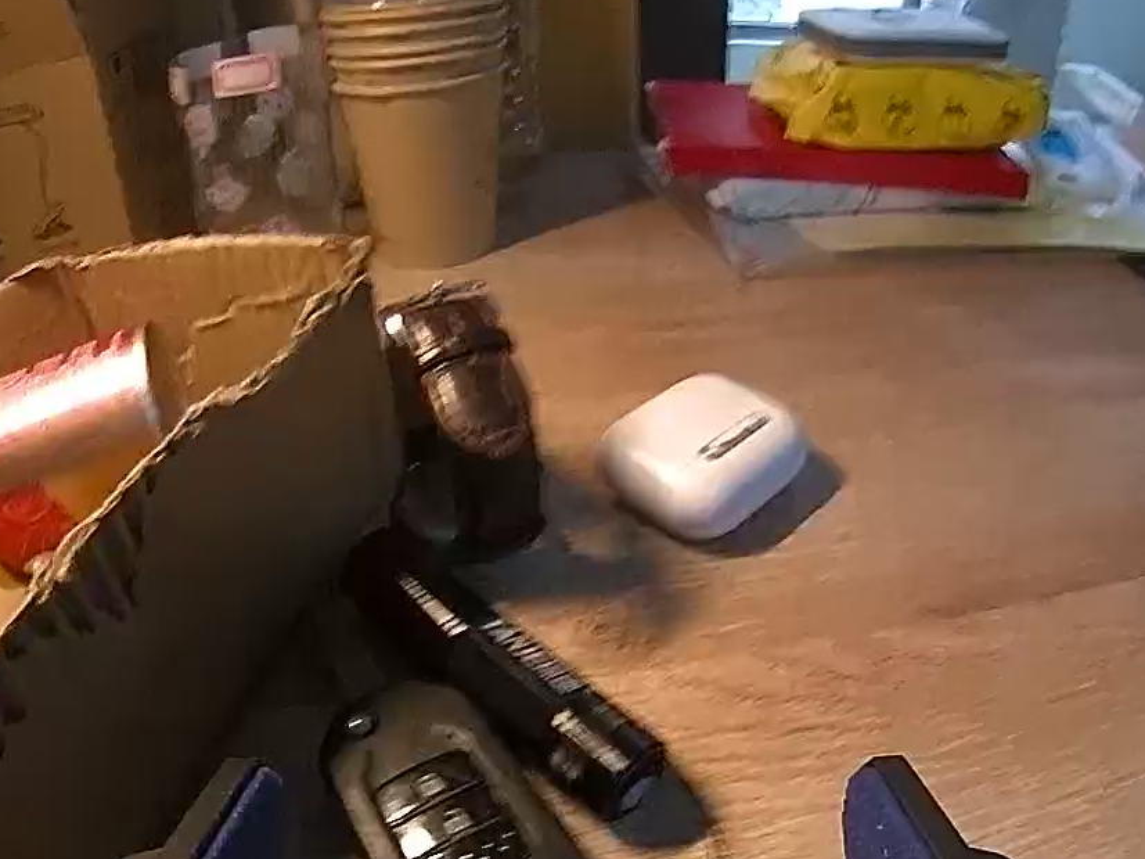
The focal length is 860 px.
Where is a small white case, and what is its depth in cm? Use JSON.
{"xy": [710, 448], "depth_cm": 21.4}
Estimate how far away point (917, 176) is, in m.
0.344
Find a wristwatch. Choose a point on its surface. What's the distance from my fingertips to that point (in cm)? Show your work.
Where the fingertips would meet: at (568, 767), depth ≈ 12.9 cm
Wristwatch: at (472, 485), depth ≈ 18.5 cm
Forward = object depth − fingertip depth = 18.5 − 12.9 = 5.6 cm
Right of the fingertips ≈ -2.0 cm
Down from the fingertips ≈ -4.6 cm
Distance = √(forward² + right² + down²) = √(5.6² + (-2.0)² + (-4.6)²) = 7.5 cm
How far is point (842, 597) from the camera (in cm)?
20.3
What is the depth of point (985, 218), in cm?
35.0
